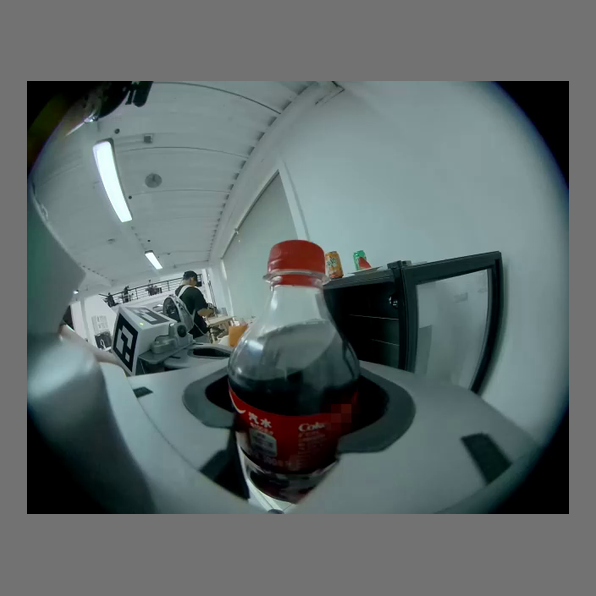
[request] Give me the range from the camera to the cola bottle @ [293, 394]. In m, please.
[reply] The camera sees the cola bottle @ [293, 394] at a depth of 0.06 meters.
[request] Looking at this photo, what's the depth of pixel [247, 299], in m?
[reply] Pixel [247, 299] lies at roughly 2.58 meters from the camera.
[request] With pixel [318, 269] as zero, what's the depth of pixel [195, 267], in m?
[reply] Along the optical axis, pixel [195, 267] is offset behind pixel [318, 269] by 3.43 meters.
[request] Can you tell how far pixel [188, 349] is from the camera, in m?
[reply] Pixel [188, 349] sits 0.13 meters from the camera.
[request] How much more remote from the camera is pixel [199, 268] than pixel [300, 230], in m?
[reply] Measured from the camera, pixel [199, 268] sits behind pixel [300, 230] by 2.57 meters.
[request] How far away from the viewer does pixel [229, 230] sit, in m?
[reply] From the lens, pixel [229, 230] is about 2.33 meters away.
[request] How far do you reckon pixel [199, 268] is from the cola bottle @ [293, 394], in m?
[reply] The segment joining pixel [199, 268] and the cola bottle @ [293, 394] has a length of 4.90 meters.
